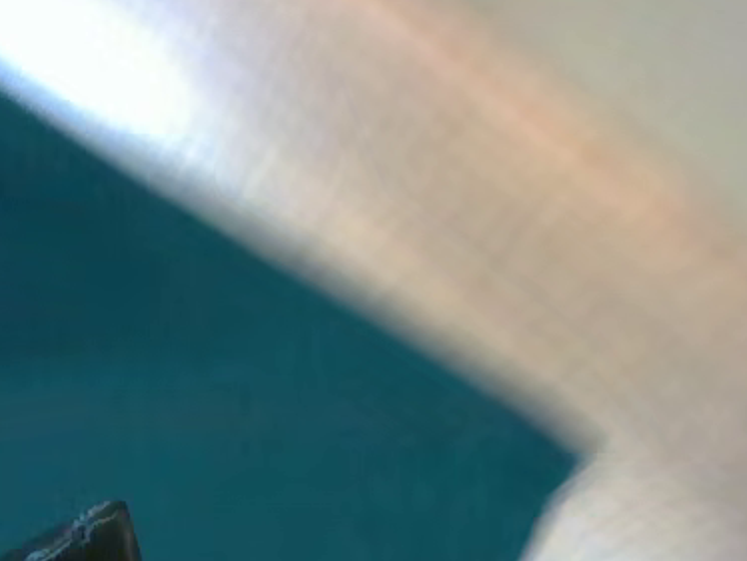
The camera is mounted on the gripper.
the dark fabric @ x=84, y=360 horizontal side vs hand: left
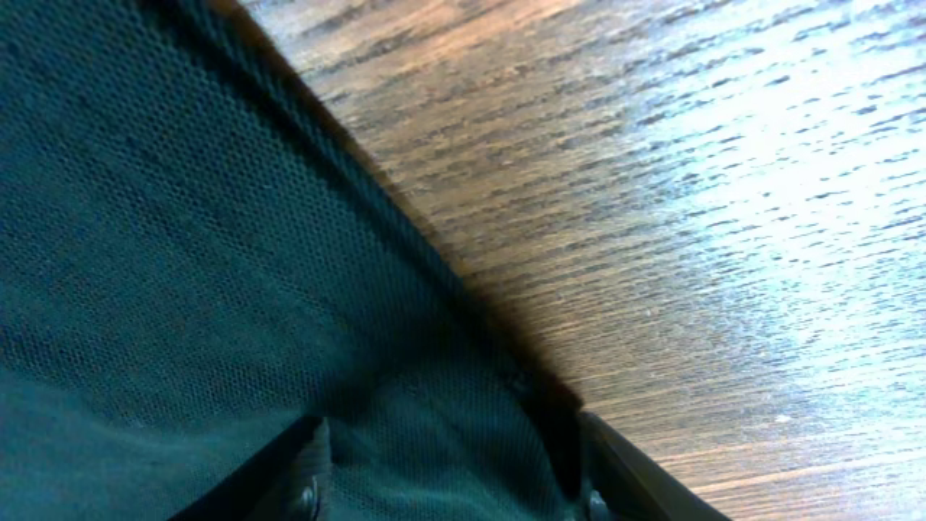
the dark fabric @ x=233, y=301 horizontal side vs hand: left
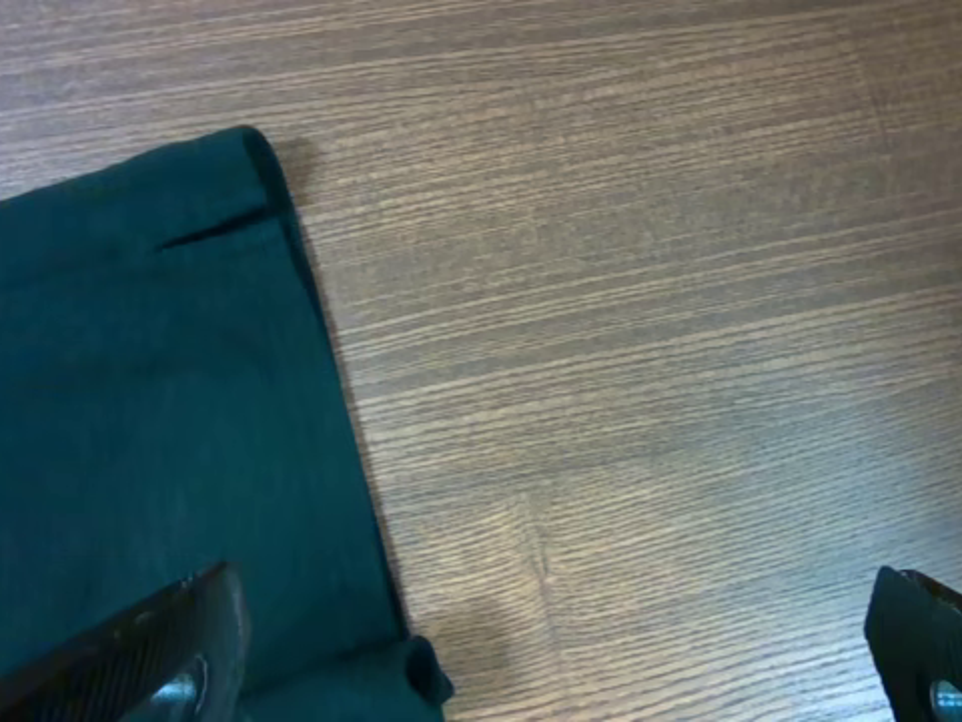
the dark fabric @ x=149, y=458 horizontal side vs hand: left
